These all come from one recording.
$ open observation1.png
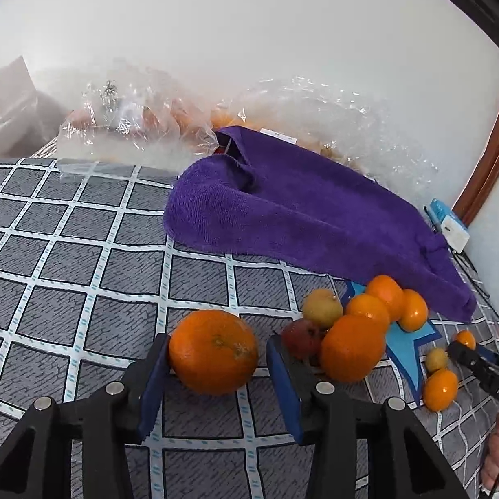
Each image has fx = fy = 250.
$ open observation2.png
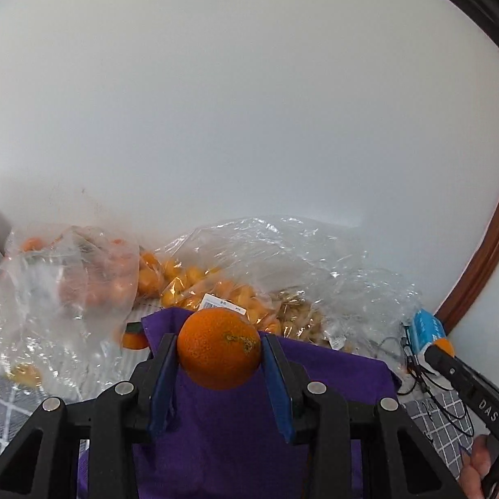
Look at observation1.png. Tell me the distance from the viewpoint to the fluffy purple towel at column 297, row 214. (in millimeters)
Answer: About 165 mm
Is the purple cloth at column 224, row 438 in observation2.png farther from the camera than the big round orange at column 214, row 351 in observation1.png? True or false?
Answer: True
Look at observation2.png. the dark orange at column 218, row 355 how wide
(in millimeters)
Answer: About 37 mm
